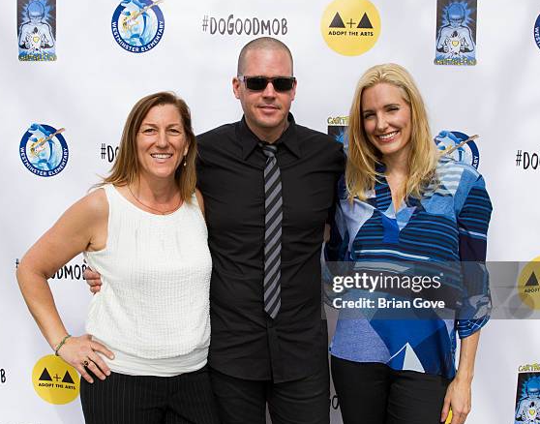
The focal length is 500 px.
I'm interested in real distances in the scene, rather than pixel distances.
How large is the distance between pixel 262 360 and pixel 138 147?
2.35ft

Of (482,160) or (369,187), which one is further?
(482,160)

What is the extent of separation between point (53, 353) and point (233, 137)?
1290mm

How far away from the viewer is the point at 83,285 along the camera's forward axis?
211cm

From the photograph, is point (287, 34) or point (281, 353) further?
point (287, 34)

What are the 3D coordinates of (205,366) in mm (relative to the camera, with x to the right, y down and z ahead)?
(-187, 448, 1457)

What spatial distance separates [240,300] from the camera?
4.87ft

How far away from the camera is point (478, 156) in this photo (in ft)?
6.85

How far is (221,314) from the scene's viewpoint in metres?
1.51

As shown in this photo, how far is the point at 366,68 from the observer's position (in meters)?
2.04

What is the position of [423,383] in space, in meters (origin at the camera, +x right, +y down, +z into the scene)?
(0.43, 0.48, 1.41)

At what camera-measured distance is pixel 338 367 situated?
1493 millimetres

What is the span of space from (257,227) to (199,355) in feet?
1.31

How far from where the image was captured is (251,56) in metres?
1.52

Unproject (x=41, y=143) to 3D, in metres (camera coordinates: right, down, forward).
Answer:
(-0.93, -0.28, 2.04)

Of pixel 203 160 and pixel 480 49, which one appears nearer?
pixel 203 160

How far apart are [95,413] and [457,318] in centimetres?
104

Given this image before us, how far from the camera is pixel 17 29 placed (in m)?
2.01

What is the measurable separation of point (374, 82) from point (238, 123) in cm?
44

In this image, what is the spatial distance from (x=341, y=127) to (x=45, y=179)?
1.23 meters

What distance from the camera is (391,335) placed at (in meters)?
1.41
